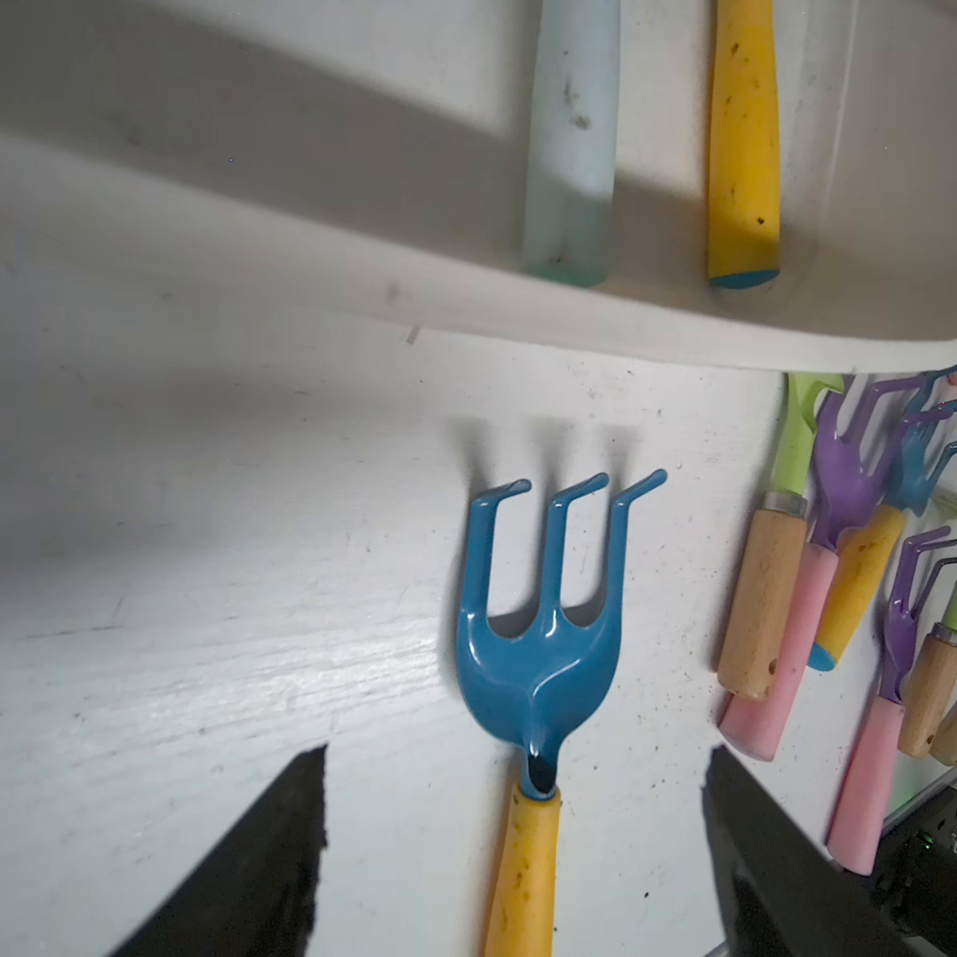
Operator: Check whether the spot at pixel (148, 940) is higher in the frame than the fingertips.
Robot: No
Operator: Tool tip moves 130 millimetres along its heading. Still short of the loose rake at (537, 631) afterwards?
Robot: No
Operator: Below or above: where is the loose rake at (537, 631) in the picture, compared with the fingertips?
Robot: Above
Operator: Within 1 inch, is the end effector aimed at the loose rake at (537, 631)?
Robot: No
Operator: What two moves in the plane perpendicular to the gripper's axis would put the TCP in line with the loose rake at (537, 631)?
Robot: Right by 8 millimetres, down by 44 millimetres
